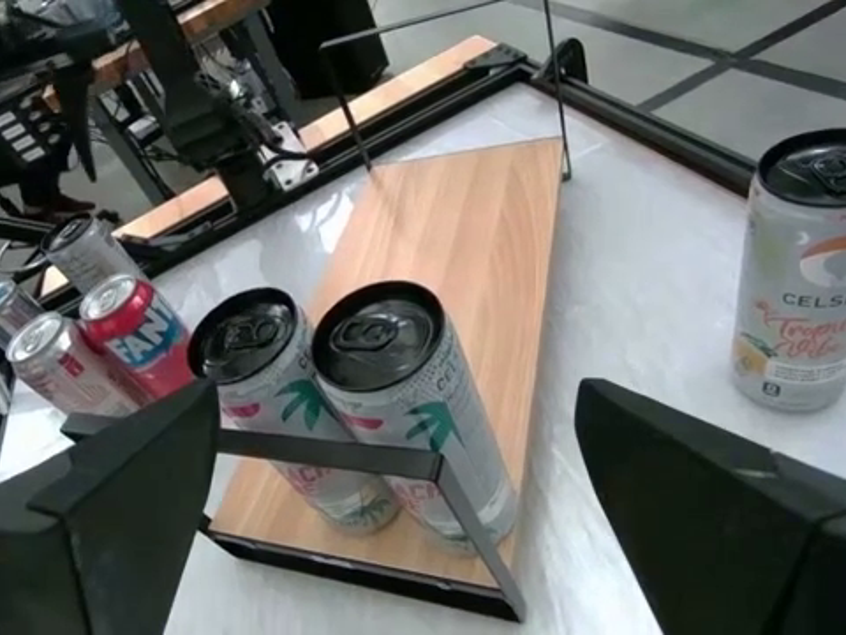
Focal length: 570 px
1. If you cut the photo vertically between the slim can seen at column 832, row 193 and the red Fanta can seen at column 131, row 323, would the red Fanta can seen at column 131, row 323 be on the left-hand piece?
Yes.
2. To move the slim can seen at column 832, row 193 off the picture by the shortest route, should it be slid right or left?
Right.
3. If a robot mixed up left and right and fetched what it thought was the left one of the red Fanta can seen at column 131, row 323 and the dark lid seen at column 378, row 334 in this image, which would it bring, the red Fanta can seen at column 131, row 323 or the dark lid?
The dark lid.
